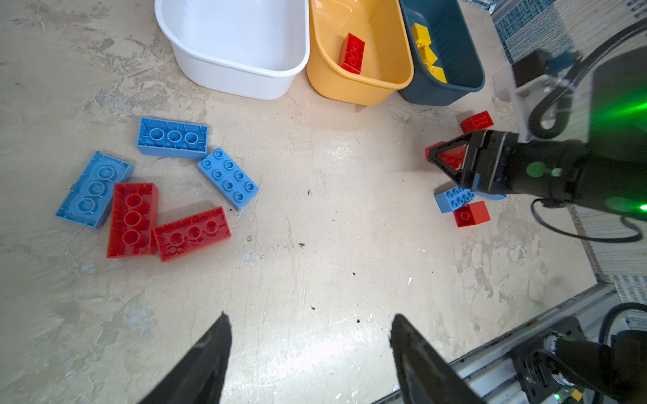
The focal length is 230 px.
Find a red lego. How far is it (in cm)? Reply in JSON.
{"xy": [192, 233], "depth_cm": 22.9}
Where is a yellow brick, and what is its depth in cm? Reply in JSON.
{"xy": [421, 32], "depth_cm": 43.2}
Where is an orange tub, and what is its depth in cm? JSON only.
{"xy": [371, 19], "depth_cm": 41.9}
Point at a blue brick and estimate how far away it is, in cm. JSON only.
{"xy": [86, 205], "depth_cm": 20.8}
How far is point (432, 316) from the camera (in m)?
0.321
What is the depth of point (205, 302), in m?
0.232
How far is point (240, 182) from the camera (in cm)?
25.6
